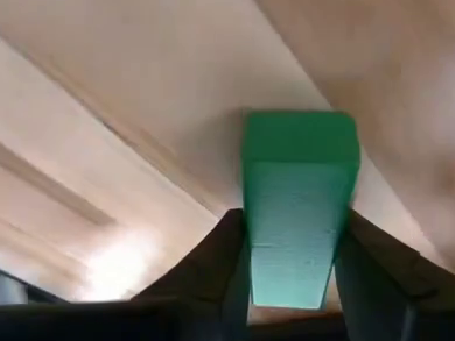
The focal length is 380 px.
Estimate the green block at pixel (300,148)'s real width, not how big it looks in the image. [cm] My estimate is 2.4 centimeters.
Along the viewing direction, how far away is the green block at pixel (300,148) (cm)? Around 8.0 centimeters.
